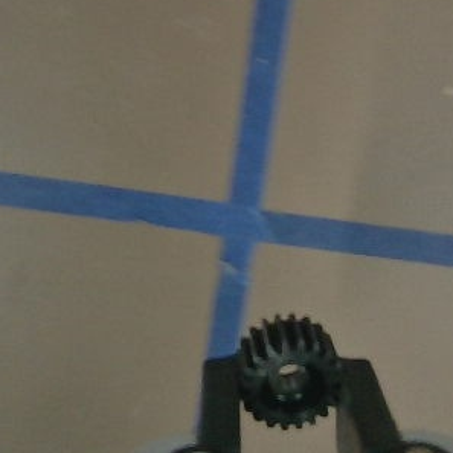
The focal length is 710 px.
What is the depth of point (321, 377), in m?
0.14
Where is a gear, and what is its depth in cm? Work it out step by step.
Position in the image: (287, 357)
Endpoints: (284, 318), (294, 425)
Span in the image = sqrt((294 - 284)**2 + (425 - 318)**2) = 107 px
Physical span ~ 2.1 cm
Distance = focal length * physical span / span in the image = 710 * 2.1 / 107 = 13.9 cm
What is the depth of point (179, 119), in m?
0.20
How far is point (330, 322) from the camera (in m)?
0.22
